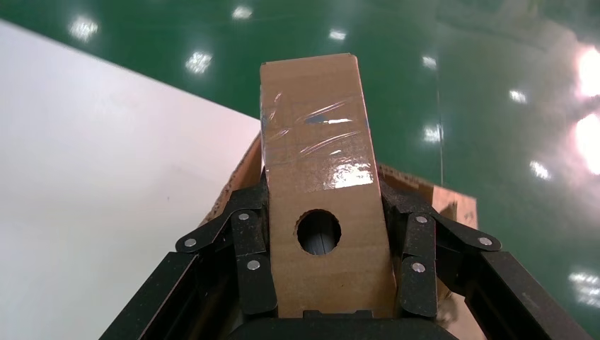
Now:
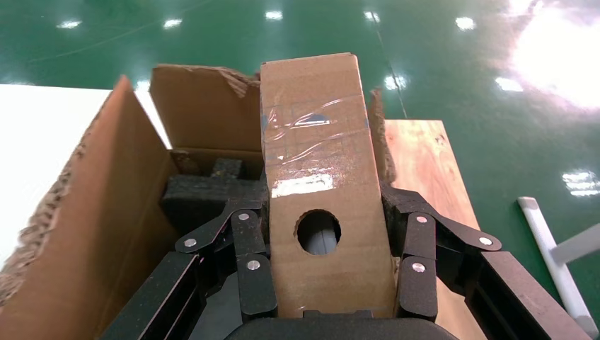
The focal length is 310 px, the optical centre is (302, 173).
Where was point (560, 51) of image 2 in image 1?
out of view
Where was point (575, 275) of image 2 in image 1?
out of view
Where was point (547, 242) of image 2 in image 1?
out of view
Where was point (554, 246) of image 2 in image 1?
out of view
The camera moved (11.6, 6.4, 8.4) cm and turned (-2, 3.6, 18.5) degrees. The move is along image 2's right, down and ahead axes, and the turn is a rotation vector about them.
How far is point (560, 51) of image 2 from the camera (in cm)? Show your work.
In image 1: out of view, so can't triangulate
Estimated depth ~ 172.3 cm
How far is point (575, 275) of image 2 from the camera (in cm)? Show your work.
In image 1: out of view, so can't triangulate
Estimated depth ~ 106.9 cm
